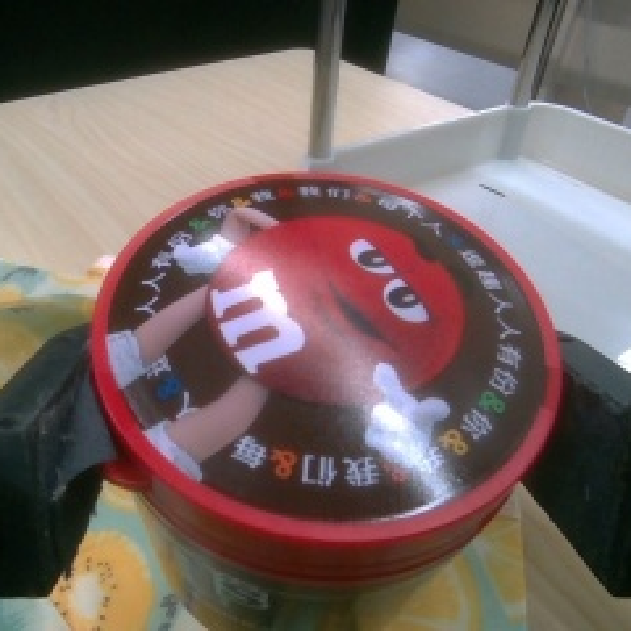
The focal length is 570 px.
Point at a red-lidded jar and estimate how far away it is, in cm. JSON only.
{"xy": [327, 361], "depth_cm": 7.8}
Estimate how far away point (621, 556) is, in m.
0.07
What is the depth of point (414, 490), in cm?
6.7
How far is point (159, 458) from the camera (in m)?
0.07
